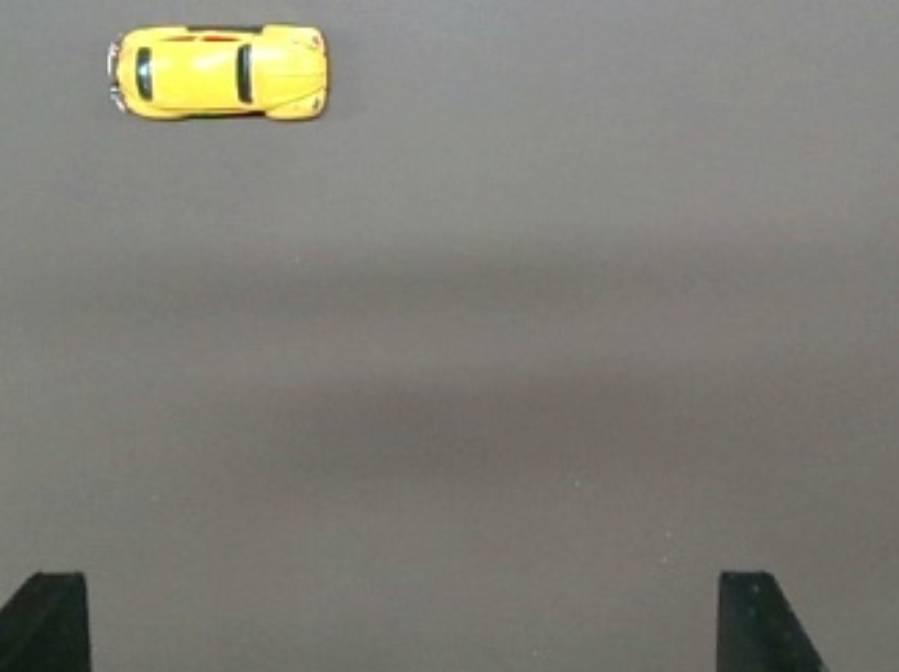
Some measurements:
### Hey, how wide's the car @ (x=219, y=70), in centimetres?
About 4 cm

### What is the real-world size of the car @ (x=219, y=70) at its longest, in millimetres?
About 109 mm

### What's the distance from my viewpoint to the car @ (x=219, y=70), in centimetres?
About 53 cm

